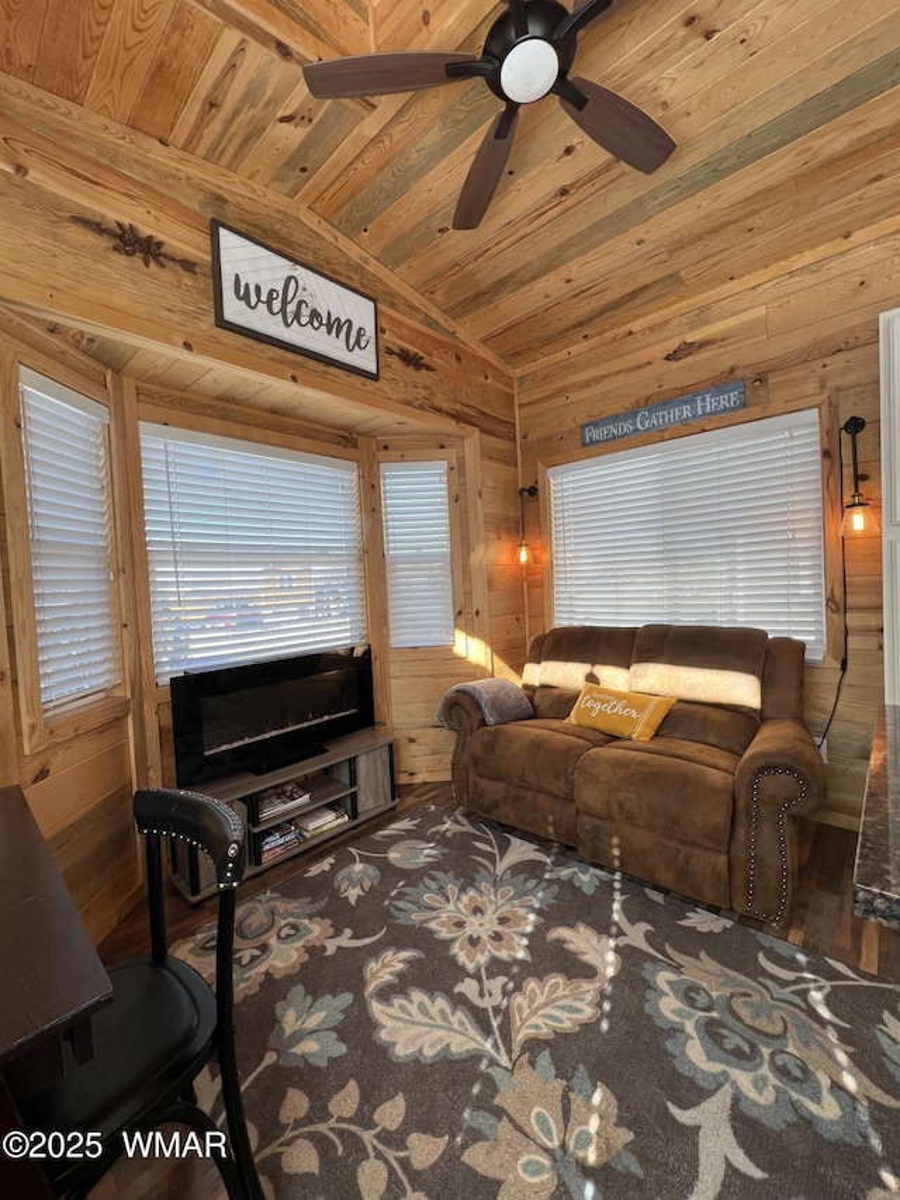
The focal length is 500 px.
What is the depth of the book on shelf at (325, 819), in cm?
285.5
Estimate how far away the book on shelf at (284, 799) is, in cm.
276.8
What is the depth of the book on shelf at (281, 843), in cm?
265.0
